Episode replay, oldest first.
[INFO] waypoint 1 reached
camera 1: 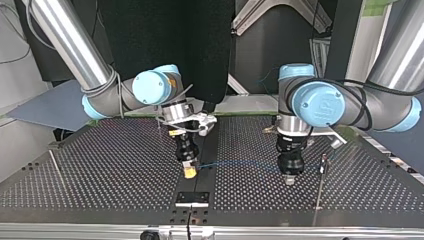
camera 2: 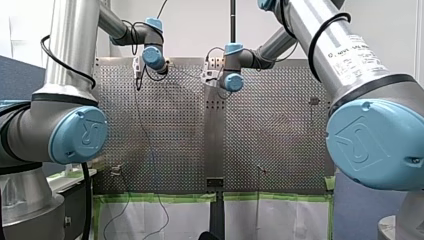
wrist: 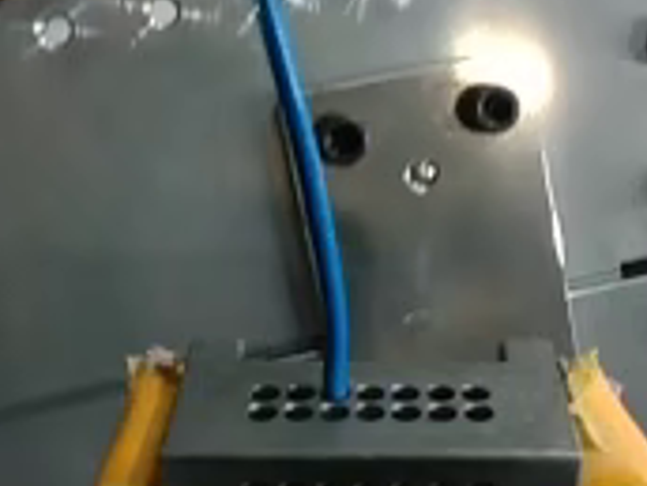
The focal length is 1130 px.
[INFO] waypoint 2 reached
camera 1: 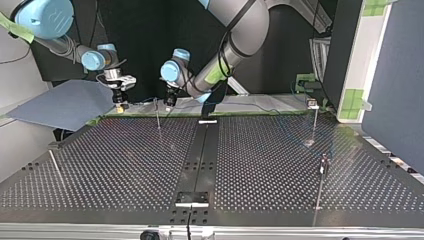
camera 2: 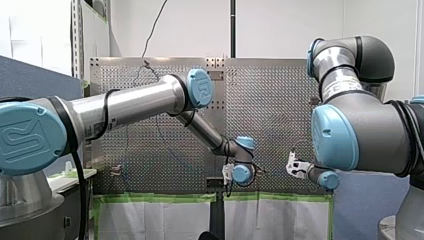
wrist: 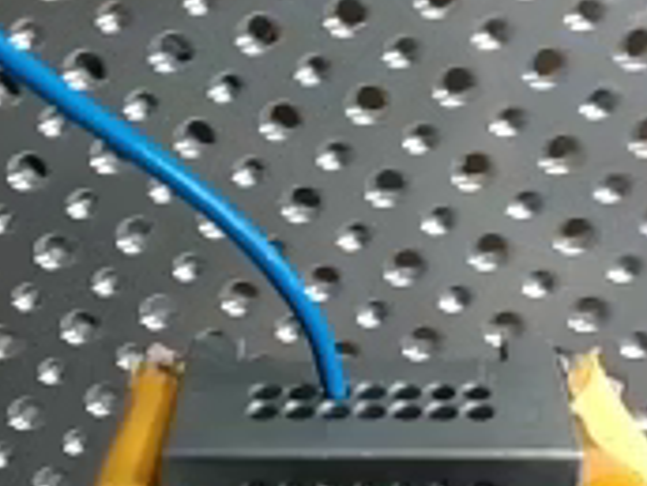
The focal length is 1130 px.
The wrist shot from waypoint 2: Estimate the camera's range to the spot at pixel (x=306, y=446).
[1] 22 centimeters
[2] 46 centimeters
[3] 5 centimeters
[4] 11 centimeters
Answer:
[4]
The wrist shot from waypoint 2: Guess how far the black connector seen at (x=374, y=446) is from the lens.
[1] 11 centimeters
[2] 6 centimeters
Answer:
[1]
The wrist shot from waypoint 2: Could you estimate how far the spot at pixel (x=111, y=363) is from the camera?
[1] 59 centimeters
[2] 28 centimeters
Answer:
[2]
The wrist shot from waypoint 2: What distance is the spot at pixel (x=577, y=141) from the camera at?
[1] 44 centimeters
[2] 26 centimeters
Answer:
[2]
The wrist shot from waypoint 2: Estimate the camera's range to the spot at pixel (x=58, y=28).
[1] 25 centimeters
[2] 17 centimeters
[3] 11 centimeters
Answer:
[1]
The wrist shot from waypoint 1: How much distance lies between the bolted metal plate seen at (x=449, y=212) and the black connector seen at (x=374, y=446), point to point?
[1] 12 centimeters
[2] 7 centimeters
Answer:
[1]
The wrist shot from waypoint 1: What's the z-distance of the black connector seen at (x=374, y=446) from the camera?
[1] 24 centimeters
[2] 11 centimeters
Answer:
[2]
